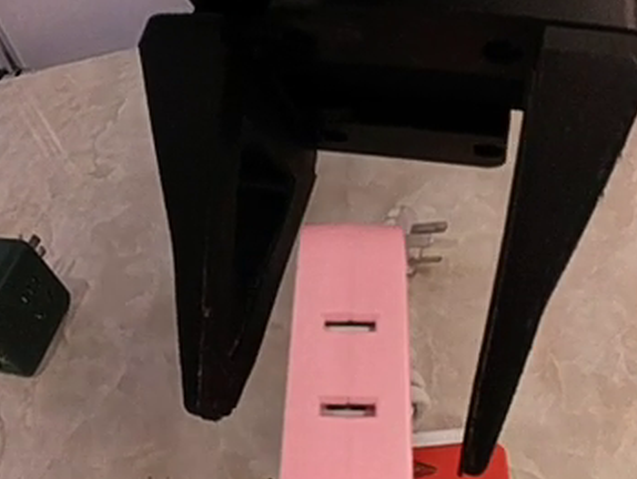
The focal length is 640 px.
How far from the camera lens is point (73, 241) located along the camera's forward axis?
405 millimetres

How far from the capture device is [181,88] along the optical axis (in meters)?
0.125

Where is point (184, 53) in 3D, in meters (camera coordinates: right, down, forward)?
(-0.027, -0.037, 0.125)

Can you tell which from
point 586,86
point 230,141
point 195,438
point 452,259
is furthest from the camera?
point 452,259

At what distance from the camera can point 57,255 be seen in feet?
1.311

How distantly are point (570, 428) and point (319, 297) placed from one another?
0.654 feet

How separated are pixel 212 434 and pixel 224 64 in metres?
0.209

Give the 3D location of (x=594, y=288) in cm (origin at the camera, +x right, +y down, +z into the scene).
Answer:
(13.0, 2.4, 28.6)

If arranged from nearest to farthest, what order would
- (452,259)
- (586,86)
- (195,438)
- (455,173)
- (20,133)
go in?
1. (586,86)
2. (195,438)
3. (452,259)
4. (455,173)
5. (20,133)

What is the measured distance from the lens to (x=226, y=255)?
127 millimetres

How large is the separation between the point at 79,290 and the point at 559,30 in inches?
13.30

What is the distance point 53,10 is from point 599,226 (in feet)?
2.003

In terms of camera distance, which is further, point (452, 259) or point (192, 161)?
point (452, 259)

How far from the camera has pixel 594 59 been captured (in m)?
0.095

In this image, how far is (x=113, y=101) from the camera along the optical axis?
518mm

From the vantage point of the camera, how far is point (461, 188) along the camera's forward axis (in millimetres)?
350

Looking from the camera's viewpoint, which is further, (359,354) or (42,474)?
(42,474)

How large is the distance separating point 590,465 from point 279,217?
0.176 m

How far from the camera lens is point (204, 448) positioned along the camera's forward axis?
282mm

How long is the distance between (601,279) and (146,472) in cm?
23.3

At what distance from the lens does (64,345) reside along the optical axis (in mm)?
346

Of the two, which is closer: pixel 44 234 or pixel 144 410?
pixel 144 410

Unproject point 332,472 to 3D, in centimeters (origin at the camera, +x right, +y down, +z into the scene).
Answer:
(0.2, 2.8, 7.4)
